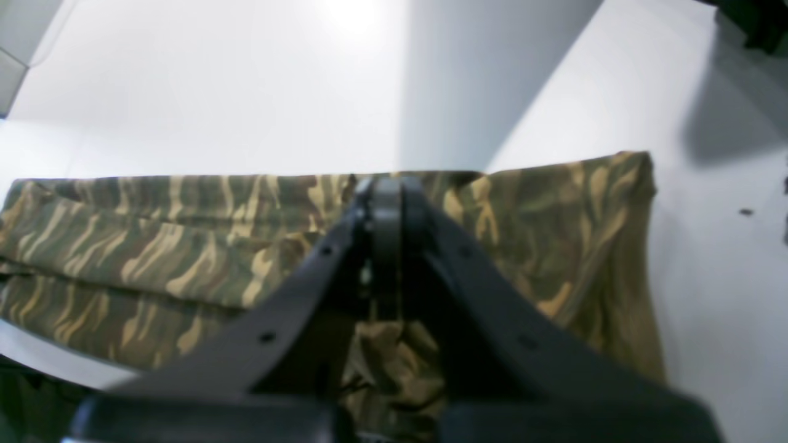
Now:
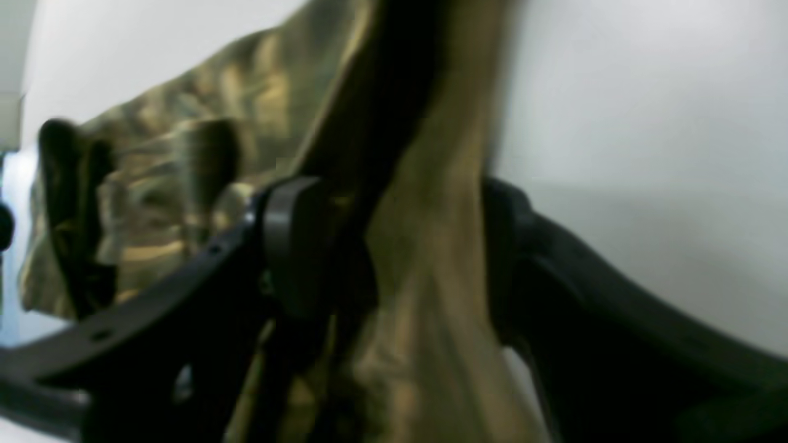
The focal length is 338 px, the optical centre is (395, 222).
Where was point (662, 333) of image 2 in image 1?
on the gripper
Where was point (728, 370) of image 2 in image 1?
on the gripper
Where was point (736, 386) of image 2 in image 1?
on the gripper
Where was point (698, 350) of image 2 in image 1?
on the gripper
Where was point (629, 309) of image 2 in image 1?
on the gripper
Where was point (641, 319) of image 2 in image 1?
on the gripper
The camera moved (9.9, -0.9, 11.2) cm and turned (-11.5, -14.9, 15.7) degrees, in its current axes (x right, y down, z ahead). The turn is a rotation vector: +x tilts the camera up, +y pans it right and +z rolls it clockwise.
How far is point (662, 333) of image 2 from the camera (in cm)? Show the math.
Match in image 1: it moves with the camera, so can't triangulate
Estimated depth ≈ 5.1 cm
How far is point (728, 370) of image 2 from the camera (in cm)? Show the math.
Match in image 1: it moves with the camera, so can't triangulate
Estimated depth ≈ 4.4 cm
